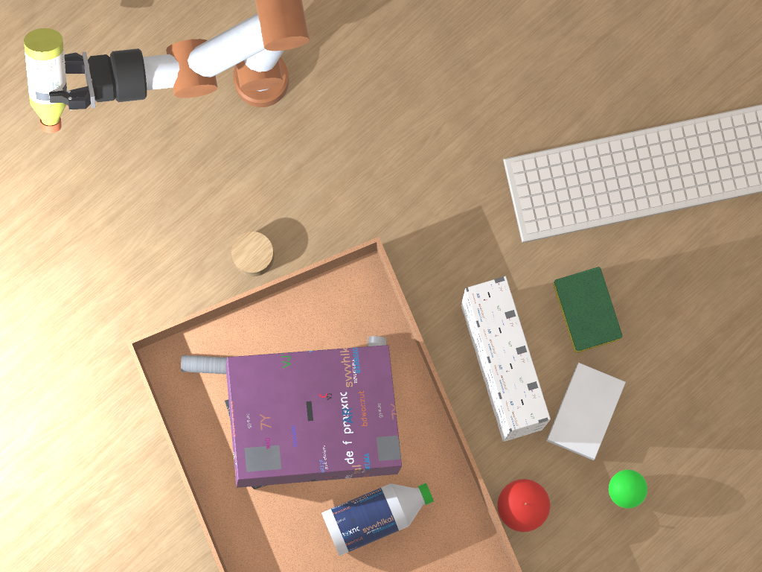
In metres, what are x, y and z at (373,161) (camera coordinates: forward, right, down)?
(3.263, -0.012, -0.189)

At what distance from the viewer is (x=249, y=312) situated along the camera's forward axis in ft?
10.58

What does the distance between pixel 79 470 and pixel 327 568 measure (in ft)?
1.29

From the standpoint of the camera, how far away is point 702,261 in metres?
3.24

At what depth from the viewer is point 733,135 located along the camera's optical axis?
325.1 centimetres

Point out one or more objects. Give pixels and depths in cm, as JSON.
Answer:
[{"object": "ball", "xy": [627, 488], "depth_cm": 312.9}, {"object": "box", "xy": [504, 359], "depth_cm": 304.2}]

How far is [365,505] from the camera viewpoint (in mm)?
3116

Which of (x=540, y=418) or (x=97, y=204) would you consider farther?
(x=97, y=204)

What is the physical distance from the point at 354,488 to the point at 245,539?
0.580 ft

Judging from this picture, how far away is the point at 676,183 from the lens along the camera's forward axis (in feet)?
10.63

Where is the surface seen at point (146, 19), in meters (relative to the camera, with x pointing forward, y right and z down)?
(3.298, -0.358, -0.407)

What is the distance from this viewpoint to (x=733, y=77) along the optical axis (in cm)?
328.2

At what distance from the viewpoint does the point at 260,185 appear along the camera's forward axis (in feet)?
10.69

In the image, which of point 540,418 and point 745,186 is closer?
point 540,418

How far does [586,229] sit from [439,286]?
23.8 centimetres

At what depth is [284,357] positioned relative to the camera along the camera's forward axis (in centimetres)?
309.3

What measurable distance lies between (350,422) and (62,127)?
648 mm

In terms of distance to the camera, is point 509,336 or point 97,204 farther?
point 97,204
